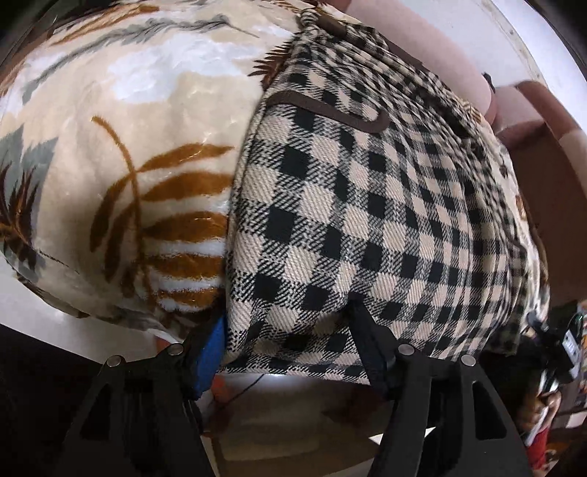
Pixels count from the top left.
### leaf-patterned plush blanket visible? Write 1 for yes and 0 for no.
1

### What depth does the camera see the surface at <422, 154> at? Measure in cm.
16.3

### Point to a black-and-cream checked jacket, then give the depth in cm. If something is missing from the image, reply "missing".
<367, 205>, 11.3 cm

